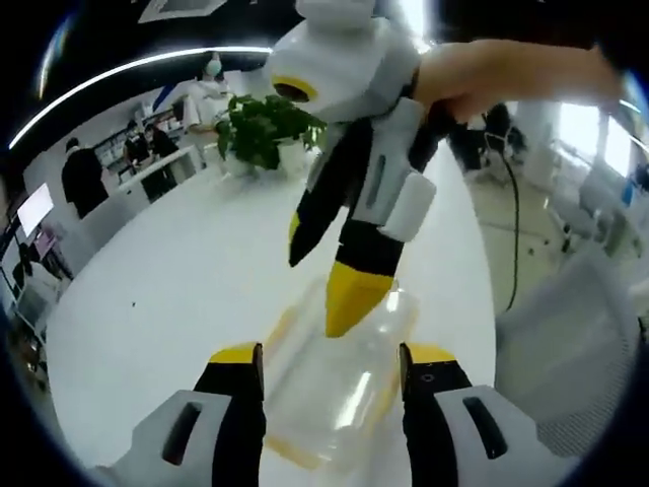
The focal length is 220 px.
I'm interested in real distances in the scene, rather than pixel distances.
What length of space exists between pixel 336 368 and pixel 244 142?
598 mm

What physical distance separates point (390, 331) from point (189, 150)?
3312 millimetres

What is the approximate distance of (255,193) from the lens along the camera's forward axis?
0.589 metres

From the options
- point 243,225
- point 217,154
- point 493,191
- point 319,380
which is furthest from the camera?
point 493,191

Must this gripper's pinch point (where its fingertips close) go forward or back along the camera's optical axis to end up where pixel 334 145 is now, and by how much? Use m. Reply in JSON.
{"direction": "forward", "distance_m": 0.020}

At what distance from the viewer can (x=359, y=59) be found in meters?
0.062

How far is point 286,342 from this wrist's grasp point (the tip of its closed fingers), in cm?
14.2

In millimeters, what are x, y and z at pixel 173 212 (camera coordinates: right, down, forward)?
(-541, -108, 593)

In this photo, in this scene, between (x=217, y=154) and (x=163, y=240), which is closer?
(x=163, y=240)

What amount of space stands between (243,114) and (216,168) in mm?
354

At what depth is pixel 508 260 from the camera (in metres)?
1.252

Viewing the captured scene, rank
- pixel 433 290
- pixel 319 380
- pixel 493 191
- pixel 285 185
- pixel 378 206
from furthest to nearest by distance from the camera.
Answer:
pixel 493 191 > pixel 285 185 > pixel 433 290 > pixel 319 380 > pixel 378 206

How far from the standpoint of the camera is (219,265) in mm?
356

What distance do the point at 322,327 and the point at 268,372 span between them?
0.088 meters

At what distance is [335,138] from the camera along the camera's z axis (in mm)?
143

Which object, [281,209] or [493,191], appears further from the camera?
[493,191]

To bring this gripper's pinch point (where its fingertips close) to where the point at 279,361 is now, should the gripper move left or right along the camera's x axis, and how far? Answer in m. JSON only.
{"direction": "left", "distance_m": 0.057}

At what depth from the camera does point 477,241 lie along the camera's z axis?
335mm

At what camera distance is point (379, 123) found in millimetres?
93

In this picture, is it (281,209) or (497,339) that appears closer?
(497,339)

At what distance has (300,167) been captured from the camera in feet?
2.000

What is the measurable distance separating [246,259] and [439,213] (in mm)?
396

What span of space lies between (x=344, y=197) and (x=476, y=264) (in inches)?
10.76

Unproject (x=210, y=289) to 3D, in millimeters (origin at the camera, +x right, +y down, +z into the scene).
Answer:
(-200, 76, 311)

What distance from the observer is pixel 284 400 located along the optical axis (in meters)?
0.180

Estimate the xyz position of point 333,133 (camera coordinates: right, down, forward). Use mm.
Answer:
(2, -82, 145)

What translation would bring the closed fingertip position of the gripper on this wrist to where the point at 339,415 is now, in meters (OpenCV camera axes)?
(0.011, 0.121, 0.040)
